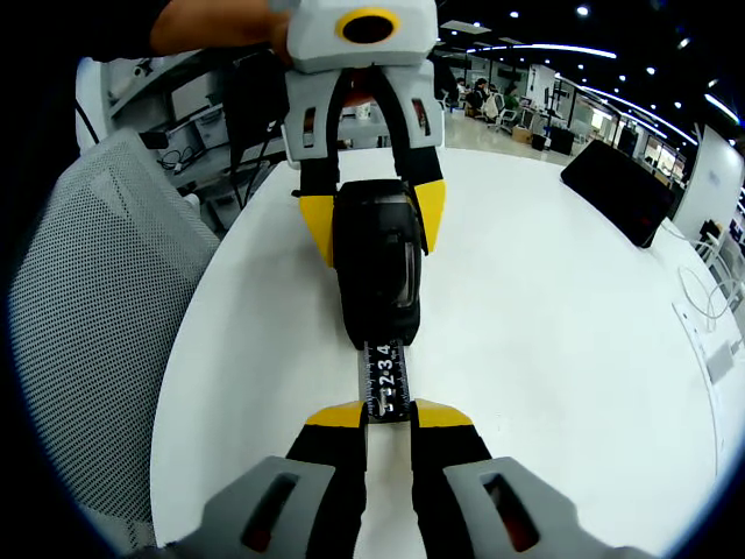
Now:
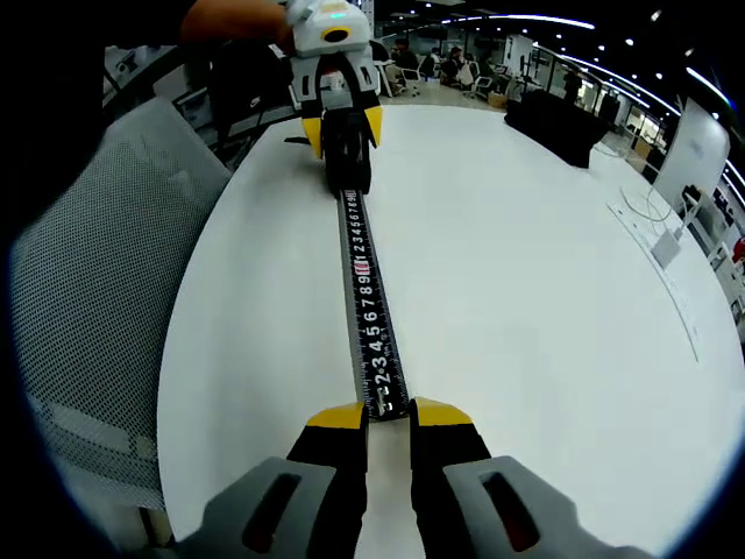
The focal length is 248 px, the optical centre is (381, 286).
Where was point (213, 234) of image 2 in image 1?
[182, 358]
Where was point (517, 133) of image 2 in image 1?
[573, 194]
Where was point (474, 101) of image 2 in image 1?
[498, 136]
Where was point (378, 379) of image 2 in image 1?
moved
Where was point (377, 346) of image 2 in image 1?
moved
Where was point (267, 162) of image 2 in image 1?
[262, 229]
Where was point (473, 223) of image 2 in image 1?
[553, 395]
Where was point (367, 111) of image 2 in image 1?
[415, 186]
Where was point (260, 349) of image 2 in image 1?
out of view
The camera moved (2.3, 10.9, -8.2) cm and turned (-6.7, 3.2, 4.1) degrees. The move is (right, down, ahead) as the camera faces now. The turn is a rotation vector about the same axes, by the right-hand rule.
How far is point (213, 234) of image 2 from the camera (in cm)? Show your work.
Same point in image 1: (182, 358)
Lens distortion: too large to triangulate
Depth by eye ≈ 22.2 cm
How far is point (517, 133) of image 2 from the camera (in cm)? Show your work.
Same point in image 1: (573, 194)
Lens distortion: too large to triangulate
Depth by eye ≈ 40.5 cm
